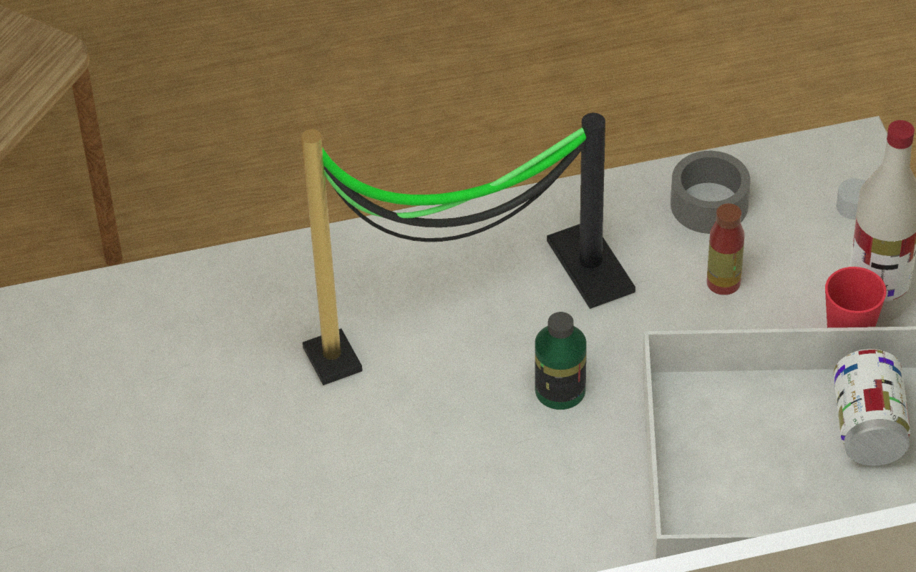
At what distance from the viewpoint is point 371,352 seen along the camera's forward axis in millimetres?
3303

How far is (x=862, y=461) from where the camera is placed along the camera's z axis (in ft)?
10.356

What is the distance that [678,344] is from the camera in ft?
10.589

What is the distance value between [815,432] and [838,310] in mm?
147

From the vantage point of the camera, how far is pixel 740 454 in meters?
3.185

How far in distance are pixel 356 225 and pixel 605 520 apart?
551mm

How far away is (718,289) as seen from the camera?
10.970ft

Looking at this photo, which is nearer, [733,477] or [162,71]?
[733,477]

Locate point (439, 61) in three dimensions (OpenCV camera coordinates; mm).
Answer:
(-31, -377, 4547)

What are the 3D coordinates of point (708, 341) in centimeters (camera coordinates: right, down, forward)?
(29.7, 6.6, 322.4)

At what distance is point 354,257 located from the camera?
133.98 inches

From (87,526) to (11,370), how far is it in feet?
0.853

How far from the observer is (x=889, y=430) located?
3.111 m

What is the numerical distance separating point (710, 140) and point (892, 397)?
1328mm

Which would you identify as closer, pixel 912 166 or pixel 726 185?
pixel 726 185

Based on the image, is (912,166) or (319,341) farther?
(912,166)

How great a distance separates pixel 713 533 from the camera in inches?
122.52
